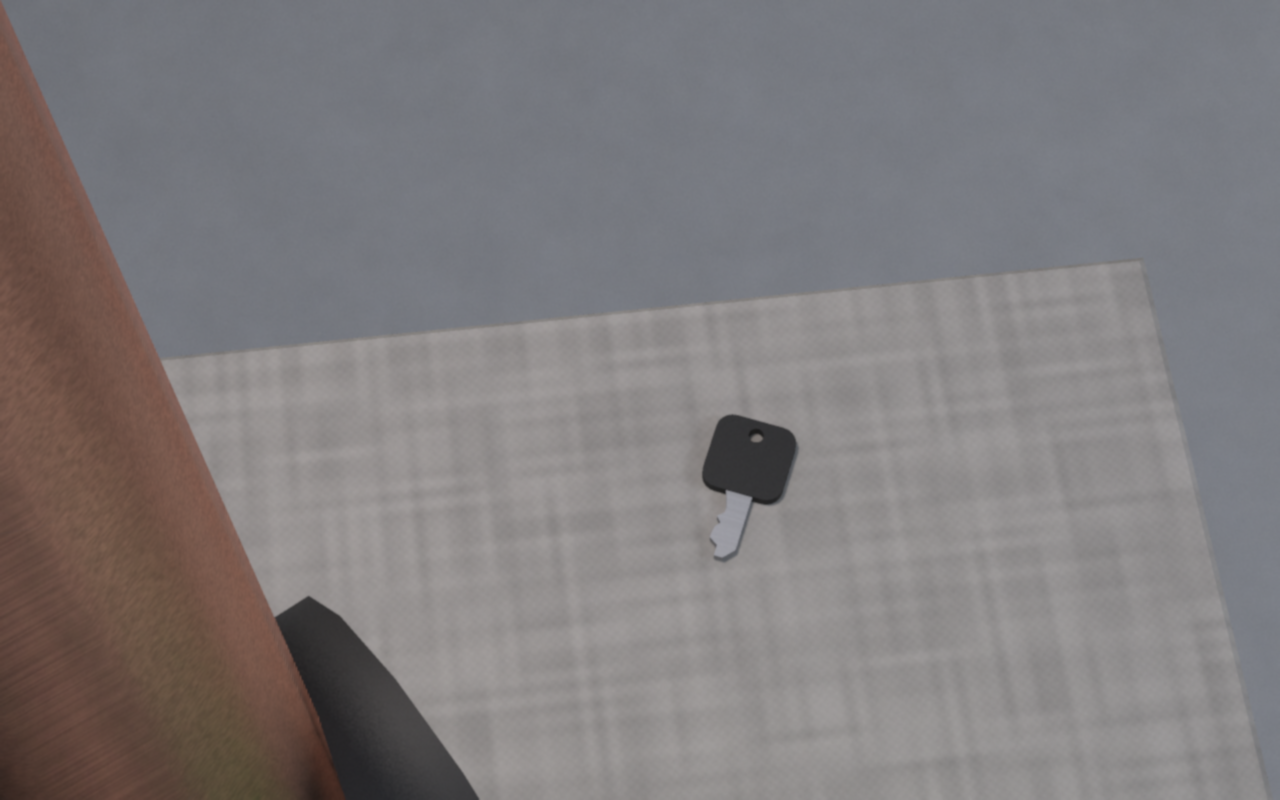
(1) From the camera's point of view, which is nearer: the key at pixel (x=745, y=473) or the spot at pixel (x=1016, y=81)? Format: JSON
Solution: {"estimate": "key at pixel (x=745, y=473)"}
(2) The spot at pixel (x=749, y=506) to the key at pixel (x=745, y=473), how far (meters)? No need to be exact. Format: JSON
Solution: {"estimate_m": 0.01}
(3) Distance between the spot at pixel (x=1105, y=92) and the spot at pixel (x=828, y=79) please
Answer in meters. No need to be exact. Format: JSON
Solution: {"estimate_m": 0.18}
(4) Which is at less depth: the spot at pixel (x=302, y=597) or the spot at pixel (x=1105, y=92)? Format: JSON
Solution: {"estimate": "spot at pixel (x=302, y=597)"}
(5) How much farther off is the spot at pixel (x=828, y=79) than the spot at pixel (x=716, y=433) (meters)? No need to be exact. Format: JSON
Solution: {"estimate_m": 1.07}
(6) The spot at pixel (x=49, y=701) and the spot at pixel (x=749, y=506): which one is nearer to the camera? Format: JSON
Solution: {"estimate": "spot at pixel (x=49, y=701)"}
